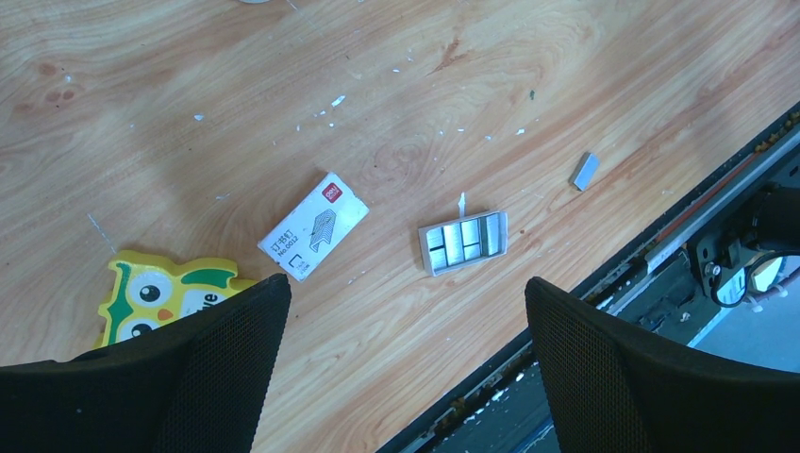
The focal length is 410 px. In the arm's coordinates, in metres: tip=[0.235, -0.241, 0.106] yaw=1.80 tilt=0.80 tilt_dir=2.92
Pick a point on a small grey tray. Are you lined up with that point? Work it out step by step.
Small grey tray: pixel (465, 241)
Going straight down, the gripper lands at: (345, 240)
Offset right in the image ≈ 0.083 m
Offset up in the image ≈ -0.008 m
Image right, in the arm's axes = (cos(yaw), sin(yaw)) = (cos(1.80), sin(1.80)) = (-0.227, 0.974)
Image up, in the arm's axes = (-sin(yaw), cos(yaw)) = (-0.974, -0.227)
Move = offset right * image right + offset up * image up = 0.083 * (-0.227, 0.974) + (-0.008) * (-0.974, -0.227) = (-0.011, 0.083) m
Target = tip + move = (0.235, -0.241) + (-0.011, 0.083) = (0.224, -0.158) m
Distance to move = sqrt((-0.011)^2 + 0.083^2) = 0.084 m
Lined up (within 0.02 m)? 0.084 >= 0.02, so no
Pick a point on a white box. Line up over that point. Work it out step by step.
White box: pixel (312, 230)
Going straight down, the gripper lands at: (345, 240)
Offset right in the image ≈ -0.017 m
Offset up in the image ≈ 0.006 m
Image right, in the arm's axes = (cos(yaw), sin(yaw)) = (cos(1.80), sin(1.80)) = (-0.227, 0.974)
Image up, in the arm's axes = (-sin(yaw), cos(yaw)) = (-0.974, -0.227)
Move = offset right * image right + offset up * image up = -0.017 * (-0.227, 0.974) + 0.006 * (-0.974, -0.227) = (-0.002, -0.018) m
Target = tip + move = (0.235, -0.241) + (-0.002, -0.018) = (0.233, -0.259) m
Distance to move = sqrt((-0.002)^2 + (-0.018)^2) = 0.018 m
Lined up already (within 0.02 m)? 0.018 < 0.02, so yes
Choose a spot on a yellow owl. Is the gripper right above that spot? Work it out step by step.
Yellow owl: pixel (162, 292)
Going straight down, the gripper lands at: (345, 240)
Offset right in the image ≈ -0.089 m
Offset up in the image ≈ -0.019 m
Image right, in the arm's axes = (cos(yaw), sin(yaw)) = (cos(1.80), sin(1.80)) = (-0.227, 0.974)
Image up, in the arm's axes = (-sin(yaw), cos(yaw)) = (-0.974, -0.227)
Move = offset right * image right + offset up * image up = -0.089 * (-0.227, 0.974) + (-0.019) * (-0.974, -0.227) = (0.039, -0.082) m
Target = tip + move = (0.235, -0.241) + (0.039, -0.082) = (0.274, -0.323) m
Distance to move = sqrt(0.039^2 + (-0.082)^2) = 0.091 m
Lined up (within 0.02 m)? 0.091 >= 0.02, so no
